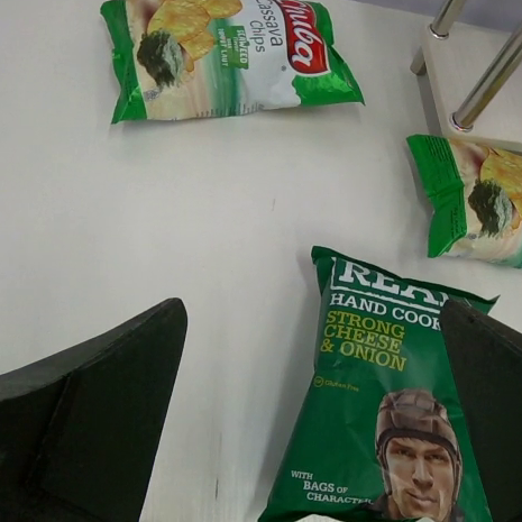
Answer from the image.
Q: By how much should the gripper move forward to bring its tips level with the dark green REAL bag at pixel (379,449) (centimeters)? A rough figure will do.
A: 2 cm
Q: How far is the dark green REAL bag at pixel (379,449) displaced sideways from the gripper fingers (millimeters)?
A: right 45 mm
